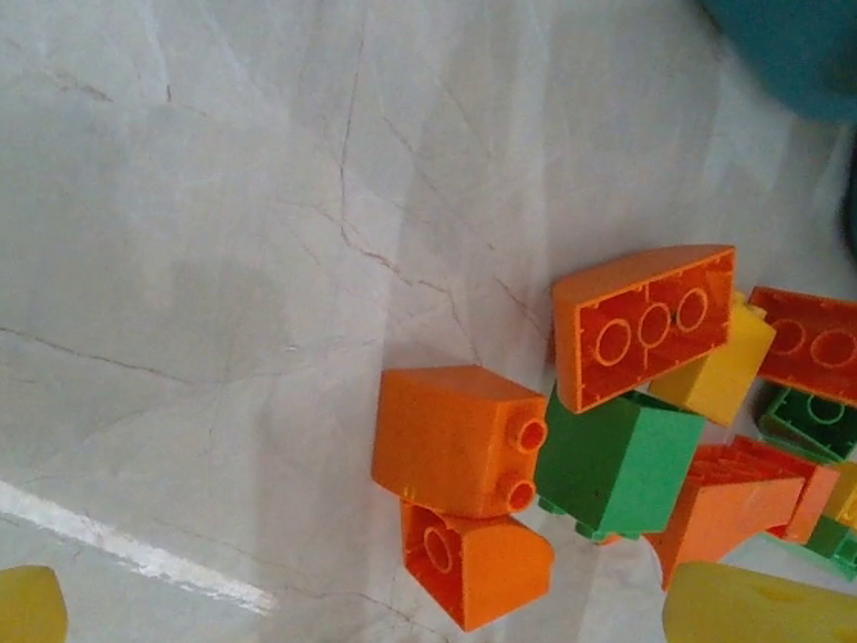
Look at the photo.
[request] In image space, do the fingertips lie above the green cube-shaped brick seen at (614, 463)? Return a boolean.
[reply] false
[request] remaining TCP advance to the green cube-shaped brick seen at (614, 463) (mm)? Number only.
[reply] 71
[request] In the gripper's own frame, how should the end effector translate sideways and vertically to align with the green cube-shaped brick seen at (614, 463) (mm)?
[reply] right: 71, then down: 25
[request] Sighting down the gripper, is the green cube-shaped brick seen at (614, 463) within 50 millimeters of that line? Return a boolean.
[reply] false
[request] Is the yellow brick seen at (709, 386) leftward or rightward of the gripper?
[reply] right
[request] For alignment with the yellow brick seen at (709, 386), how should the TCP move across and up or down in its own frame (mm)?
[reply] right: 118, then down: 21
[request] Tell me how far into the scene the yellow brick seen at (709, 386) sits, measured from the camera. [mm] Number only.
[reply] 201
